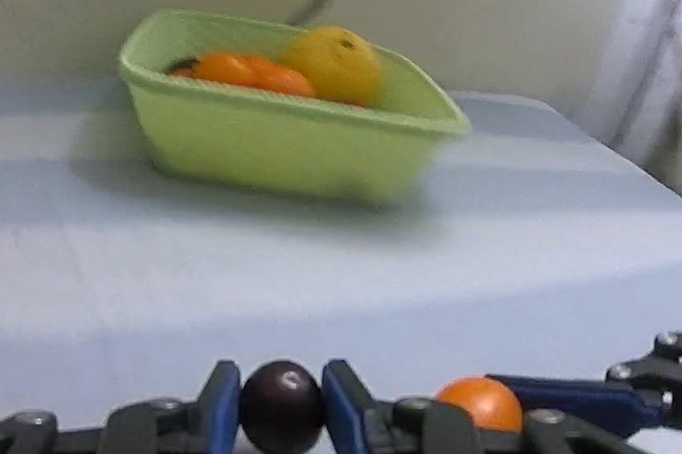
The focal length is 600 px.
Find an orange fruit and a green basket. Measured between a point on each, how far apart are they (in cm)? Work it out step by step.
Orange fruit: at (237, 68), depth ≈ 31.1 cm
Green basket: at (224, 133), depth ≈ 26.9 cm
Offset across the image ≈ 4.3 cm
Depth offset = 31.1 - 26.9 = 4.2 cm
Distance = sqrt(offset across the image^2 + depth offset^2) = sqrt(4.3^2 + 4.2^2) = 6.0 cm
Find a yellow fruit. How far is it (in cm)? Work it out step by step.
Location: (341, 65)
Edge pixels: (285, 55), (380, 71)
Size in the image = sqrt((380 - 285)^2 + (71 - 55)^2) = 96 px
True size ≈ 6.0 cm
Distance = focal length * true size / size in the image = 600 * 6.0 / 96 = 37.5 cm
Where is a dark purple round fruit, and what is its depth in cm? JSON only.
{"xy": [283, 412], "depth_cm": 14.2}
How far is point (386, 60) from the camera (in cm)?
40.3
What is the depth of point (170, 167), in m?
0.289
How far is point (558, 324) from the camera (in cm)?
25.7
